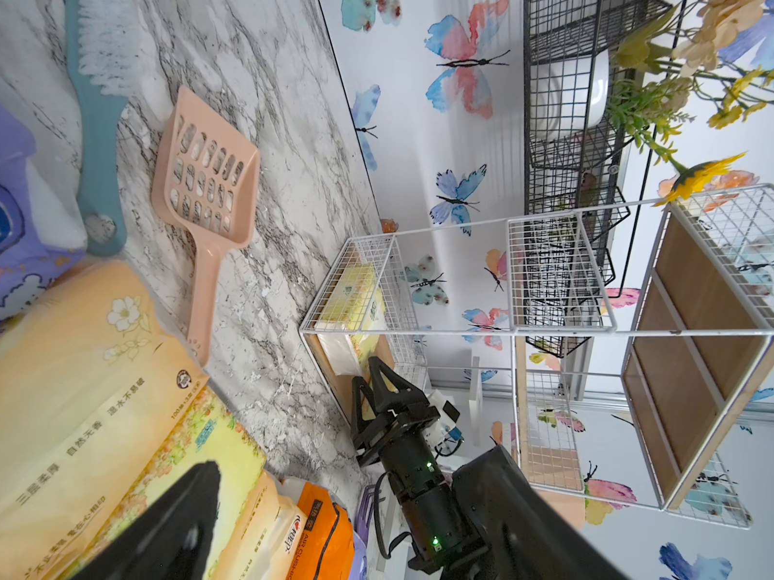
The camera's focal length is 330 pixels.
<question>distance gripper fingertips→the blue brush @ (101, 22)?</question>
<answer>28.1 cm</answer>
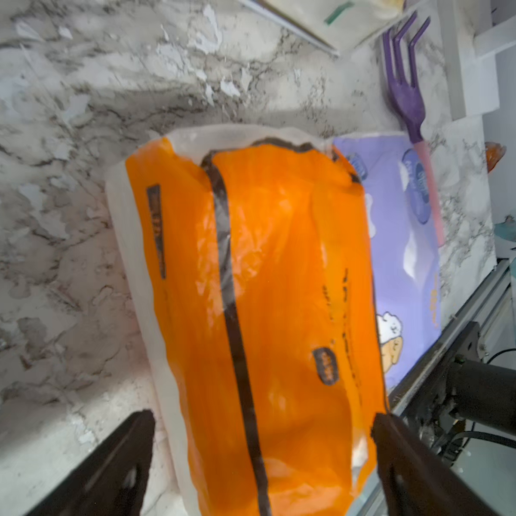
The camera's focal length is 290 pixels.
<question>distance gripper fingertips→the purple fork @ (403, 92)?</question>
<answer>31.0 cm</answer>
